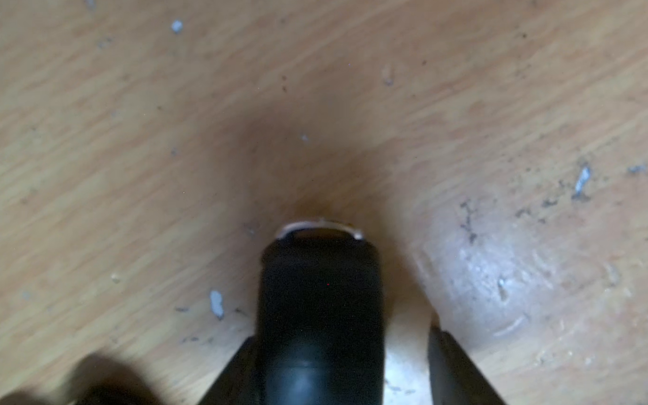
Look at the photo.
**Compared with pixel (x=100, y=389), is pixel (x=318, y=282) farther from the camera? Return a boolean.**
False

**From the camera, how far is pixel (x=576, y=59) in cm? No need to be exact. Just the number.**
8

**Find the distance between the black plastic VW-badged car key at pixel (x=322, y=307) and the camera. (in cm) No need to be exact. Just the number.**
8

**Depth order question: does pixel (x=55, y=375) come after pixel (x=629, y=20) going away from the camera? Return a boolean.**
True

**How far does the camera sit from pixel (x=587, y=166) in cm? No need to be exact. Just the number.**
8

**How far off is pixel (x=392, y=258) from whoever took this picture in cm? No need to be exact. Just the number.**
9

